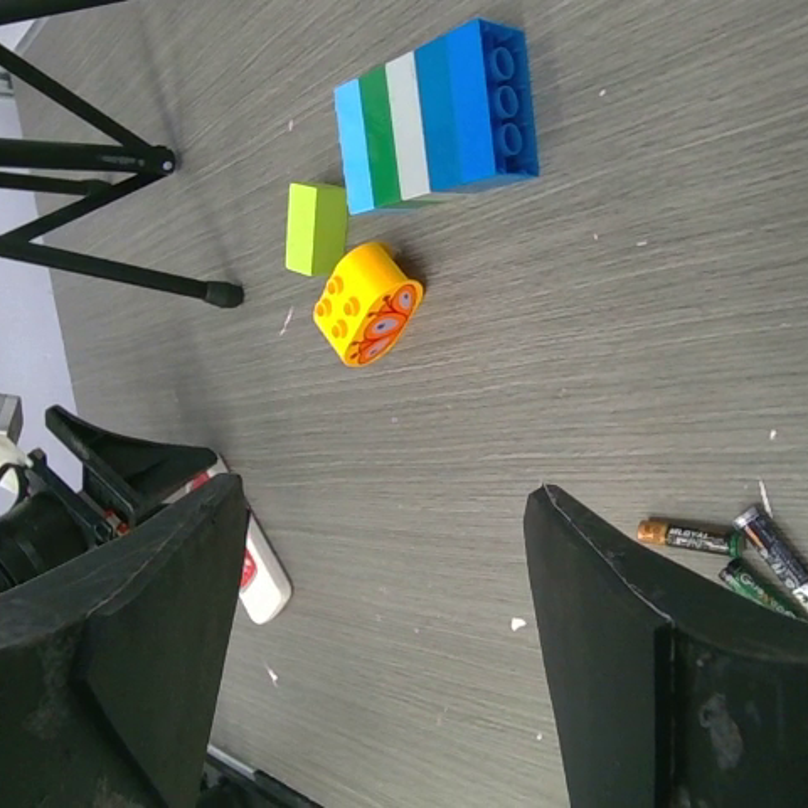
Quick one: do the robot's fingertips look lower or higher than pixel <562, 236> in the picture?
The robot's fingertips are lower in the picture.
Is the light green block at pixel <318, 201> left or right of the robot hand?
To grasp the light green block at pixel <318, 201>, the jaws have to slide left.
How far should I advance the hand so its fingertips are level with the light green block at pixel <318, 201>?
Projected onto the approach axis, the distance from the fingertips to the light green block at pixel <318, 201> comes to 26.6 centimetres.
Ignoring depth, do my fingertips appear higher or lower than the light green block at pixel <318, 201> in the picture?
The fingertips are lower in the picture.
